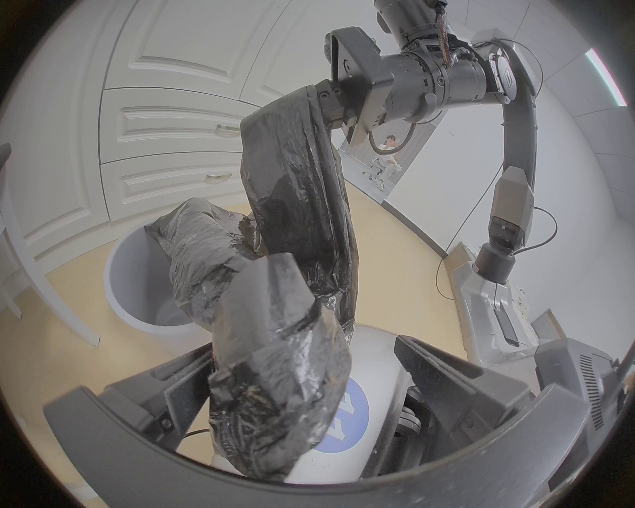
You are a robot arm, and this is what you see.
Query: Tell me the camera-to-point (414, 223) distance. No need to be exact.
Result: 6 feet
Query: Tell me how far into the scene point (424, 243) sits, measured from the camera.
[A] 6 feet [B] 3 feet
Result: A
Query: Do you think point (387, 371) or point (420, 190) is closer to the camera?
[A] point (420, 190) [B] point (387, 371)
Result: B
